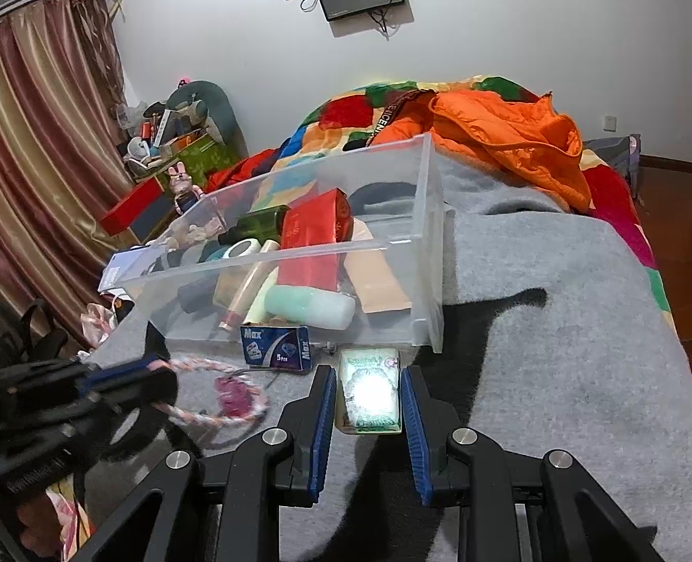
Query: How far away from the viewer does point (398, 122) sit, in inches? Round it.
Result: That's 20 inches.
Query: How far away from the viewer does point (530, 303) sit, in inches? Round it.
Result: That's 6 inches.
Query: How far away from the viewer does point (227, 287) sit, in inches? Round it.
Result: That's 7 inches.
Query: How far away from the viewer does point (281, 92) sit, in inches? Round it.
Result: That's 63 inches.
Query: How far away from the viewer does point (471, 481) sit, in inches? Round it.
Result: That's 2 inches.
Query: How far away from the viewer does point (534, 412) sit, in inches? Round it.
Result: That's 5 inches.
